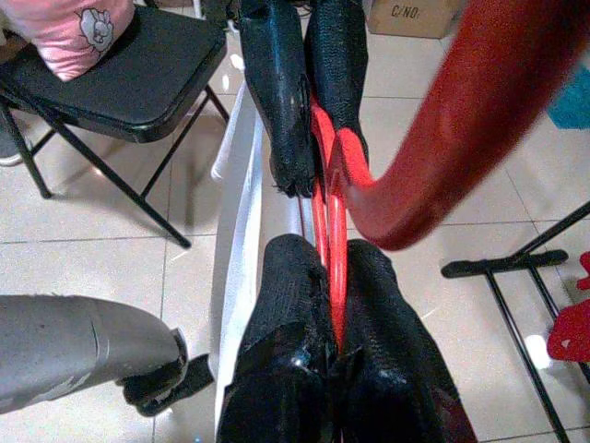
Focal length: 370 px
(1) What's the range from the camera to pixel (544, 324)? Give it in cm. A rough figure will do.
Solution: about 95 centimeters
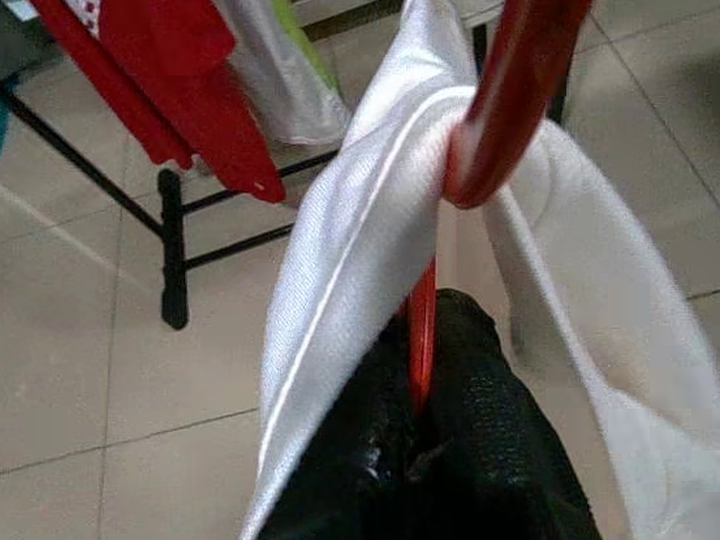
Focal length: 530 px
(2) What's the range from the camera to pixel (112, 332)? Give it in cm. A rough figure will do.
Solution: about 100 centimeters
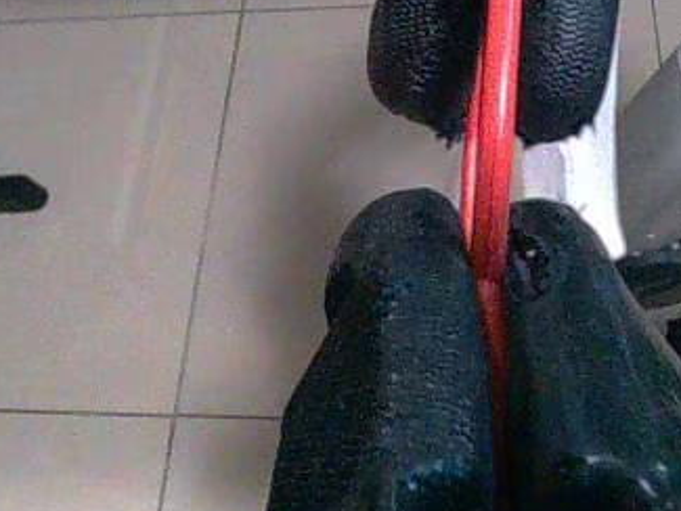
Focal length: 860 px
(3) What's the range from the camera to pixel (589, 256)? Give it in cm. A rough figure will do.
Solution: about 8 centimeters
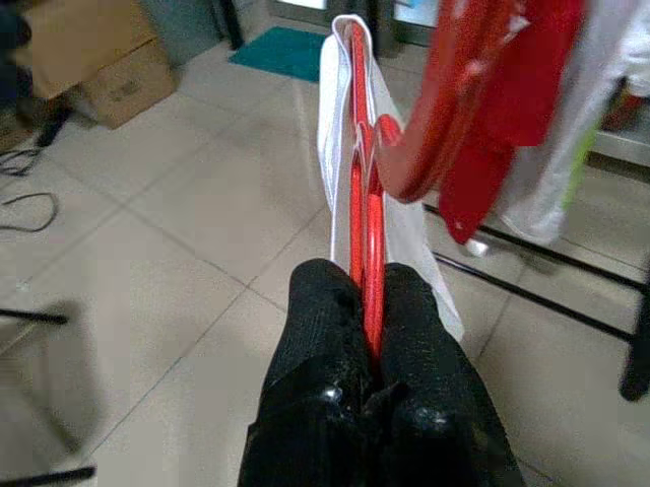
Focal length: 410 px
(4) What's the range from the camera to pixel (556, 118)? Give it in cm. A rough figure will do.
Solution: about 56 centimeters
